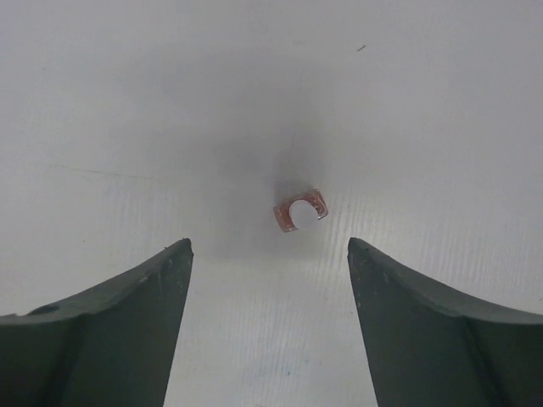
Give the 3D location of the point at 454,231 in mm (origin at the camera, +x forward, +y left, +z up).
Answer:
(255, -141, -18)

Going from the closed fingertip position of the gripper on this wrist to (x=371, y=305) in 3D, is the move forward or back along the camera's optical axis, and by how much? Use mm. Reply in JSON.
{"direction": "back", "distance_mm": 31}

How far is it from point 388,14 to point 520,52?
0.102 meters

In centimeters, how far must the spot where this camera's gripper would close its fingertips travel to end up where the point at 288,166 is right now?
11.6

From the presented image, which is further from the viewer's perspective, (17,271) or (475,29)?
(17,271)

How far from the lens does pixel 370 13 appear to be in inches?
9.55

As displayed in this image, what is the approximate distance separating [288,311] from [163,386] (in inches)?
6.40

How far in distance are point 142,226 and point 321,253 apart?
0.142m

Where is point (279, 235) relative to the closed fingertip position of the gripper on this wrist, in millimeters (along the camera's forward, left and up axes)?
(109, -7, -4)

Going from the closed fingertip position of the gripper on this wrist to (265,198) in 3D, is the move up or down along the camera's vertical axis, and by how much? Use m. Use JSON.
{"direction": "up", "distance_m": 0.025}

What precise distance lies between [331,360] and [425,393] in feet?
0.666

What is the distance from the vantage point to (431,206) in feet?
0.834

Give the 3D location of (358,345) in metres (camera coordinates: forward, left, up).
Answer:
(0.265, -0.069, -0.111)

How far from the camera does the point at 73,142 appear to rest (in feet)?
0.838

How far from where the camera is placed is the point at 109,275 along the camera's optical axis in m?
0.264

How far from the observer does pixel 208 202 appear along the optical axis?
257 mm

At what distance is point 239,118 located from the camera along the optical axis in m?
0.251

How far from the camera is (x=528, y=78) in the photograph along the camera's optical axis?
0.244 m

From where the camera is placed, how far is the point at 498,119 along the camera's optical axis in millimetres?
247

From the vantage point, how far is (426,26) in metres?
0.243

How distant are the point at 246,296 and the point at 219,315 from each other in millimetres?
27

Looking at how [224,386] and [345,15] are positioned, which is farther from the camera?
[224,386]

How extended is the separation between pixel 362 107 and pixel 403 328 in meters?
0.196

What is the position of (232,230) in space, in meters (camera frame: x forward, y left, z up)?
(0.259, 0.031, -0.017)

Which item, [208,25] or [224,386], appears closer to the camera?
[208,25]
